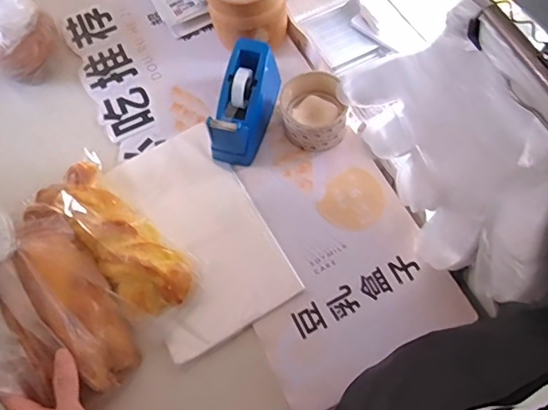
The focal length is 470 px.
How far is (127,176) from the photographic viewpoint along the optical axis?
58.8cm

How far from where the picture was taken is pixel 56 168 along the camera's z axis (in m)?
0.601

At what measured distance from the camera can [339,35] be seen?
0.824 metres

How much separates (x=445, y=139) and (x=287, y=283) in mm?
233

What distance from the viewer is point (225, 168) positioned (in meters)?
0.578

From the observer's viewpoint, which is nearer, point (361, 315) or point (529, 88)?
point (529, 88)

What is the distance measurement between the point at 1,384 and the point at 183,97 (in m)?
0.379

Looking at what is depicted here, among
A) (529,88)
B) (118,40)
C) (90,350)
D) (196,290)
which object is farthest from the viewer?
(118,40)

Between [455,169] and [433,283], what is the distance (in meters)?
0.170

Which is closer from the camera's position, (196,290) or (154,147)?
(196,290)

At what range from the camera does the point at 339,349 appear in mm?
488

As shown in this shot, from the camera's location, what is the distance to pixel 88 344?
469mm

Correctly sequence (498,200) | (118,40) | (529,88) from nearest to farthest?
(529,88) → (498,200) → (118,40)

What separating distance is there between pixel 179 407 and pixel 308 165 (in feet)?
0.988

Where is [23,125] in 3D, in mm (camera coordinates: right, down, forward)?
(-332, -106, 643)

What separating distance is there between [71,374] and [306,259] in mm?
252

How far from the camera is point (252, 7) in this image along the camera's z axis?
0.579 meters

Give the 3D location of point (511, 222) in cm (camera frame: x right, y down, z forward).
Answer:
(16.8, 1.2, 32.4)

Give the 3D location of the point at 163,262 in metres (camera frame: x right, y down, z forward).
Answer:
(-0.115, 0.060, 0.506)

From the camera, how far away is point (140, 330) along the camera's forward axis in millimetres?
505

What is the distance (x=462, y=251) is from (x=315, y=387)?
20.0 centimetres

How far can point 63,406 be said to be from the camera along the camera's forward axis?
1.416 ft

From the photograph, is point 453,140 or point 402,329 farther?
point 402,329
